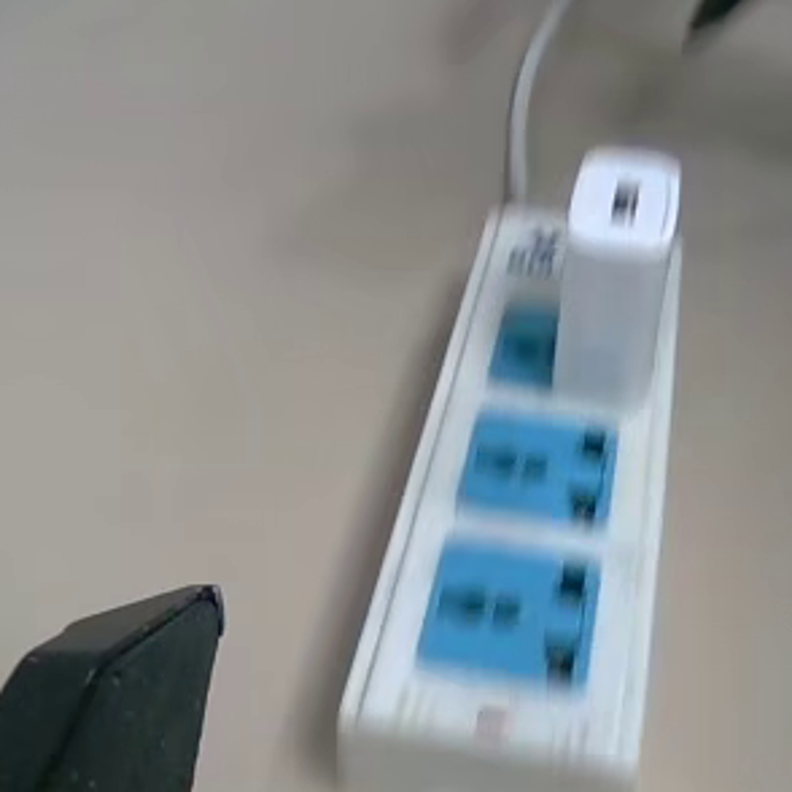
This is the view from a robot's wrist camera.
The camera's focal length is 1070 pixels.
[request] How much does the white charger at pixel [623, 203] measure along its longest side, in metres?
[reply] 0.056 m
[request] What's the z-distance of the power strip from the camera, in metres?
[reply] 0.200 m
[request] Quick one: is the white charger at pixel [623, 203] under 0.04 m wide? Reply YES or NO.
[reply] YES
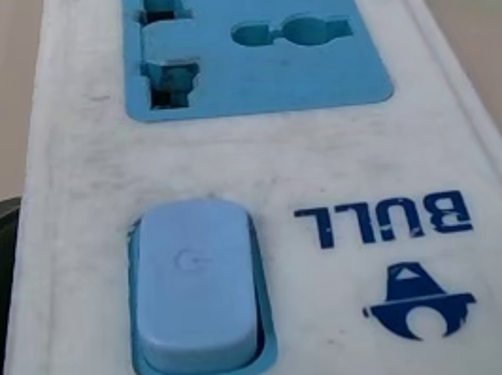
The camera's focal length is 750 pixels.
[request] How much does the switch measure along its longest side, in metres?
[reply] 0.016 m
[request] What's the z-distance of the power strip from the camera, in metres?
[reply] 0.067 m
